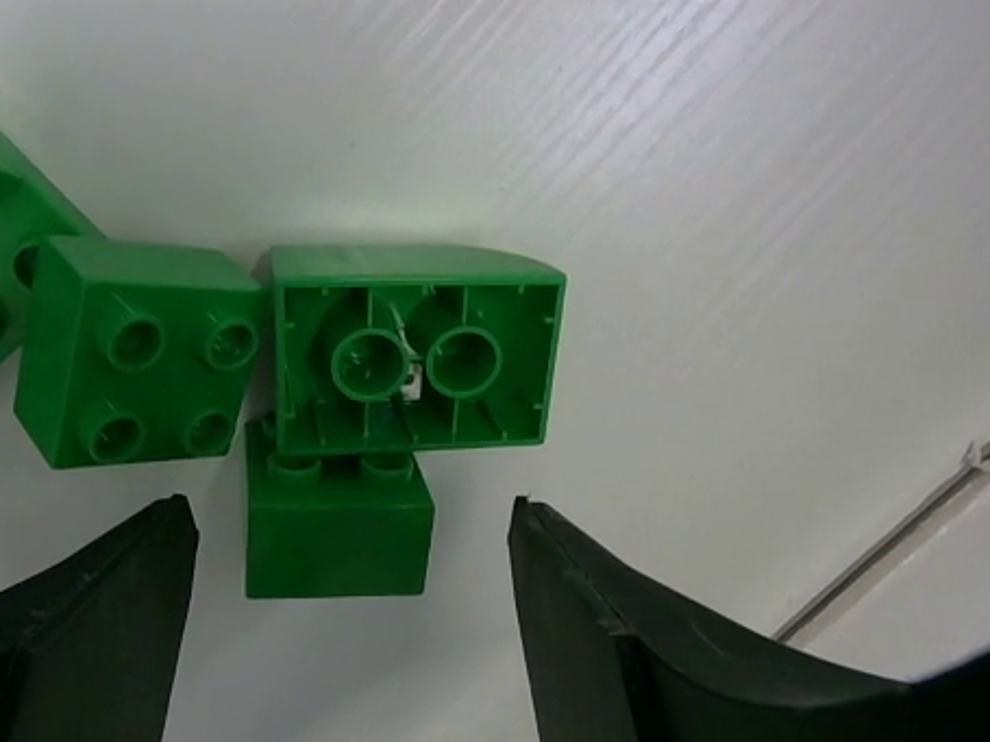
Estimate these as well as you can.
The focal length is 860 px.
[request] If you crop this photo from the bottom edge upward, is the upside-down green lego @ x=416, y=351 the last of the two to be cut away, compared with the small green lego @ x=338, y=523?
[reply] Yes.
[request] Printed on a clear overhead transparency and flipped over, which side of the square green lego @ x=138, y=381 would the small green lego @ x=338, y=523 show up on, left or right?
[reply] Left.
[request] An arrow in the image starts at the small green lego @ x=338, y=523 and ends at the square green lego @ x=138, y=381. Ignoring vertical movement, which way does it point, right or left?
[reply] Left.
